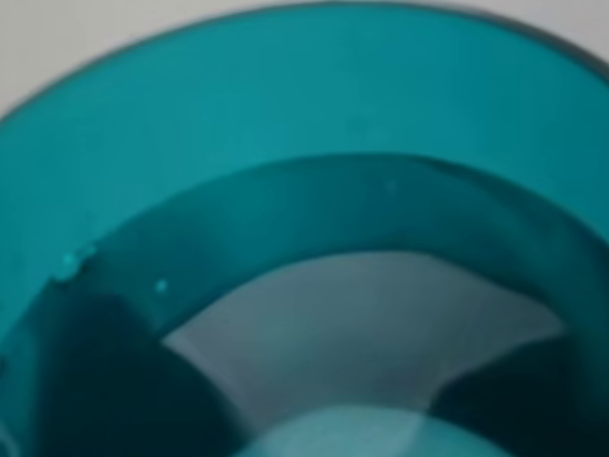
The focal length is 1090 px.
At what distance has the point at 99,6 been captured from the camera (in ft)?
0.99

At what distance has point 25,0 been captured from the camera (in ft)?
1.02

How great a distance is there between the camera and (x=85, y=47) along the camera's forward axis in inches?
11.42

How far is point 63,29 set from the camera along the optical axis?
0.976 feet
